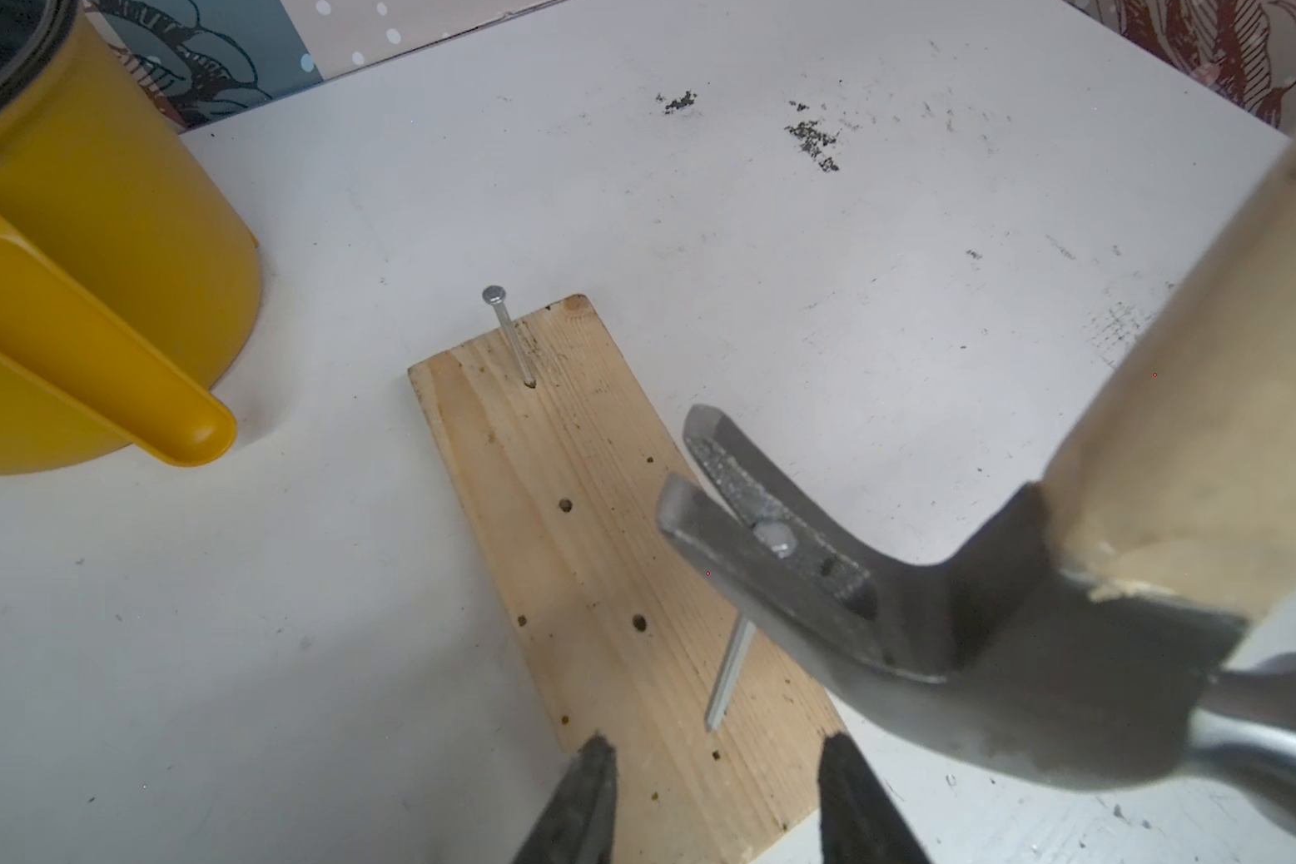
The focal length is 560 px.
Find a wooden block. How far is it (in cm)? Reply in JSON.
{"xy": [559, 455], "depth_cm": 21.2}
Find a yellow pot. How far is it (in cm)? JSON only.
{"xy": [87, 250], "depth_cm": 19.0}
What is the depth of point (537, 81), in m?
0.377
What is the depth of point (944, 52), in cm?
41.5
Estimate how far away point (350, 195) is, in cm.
32.1
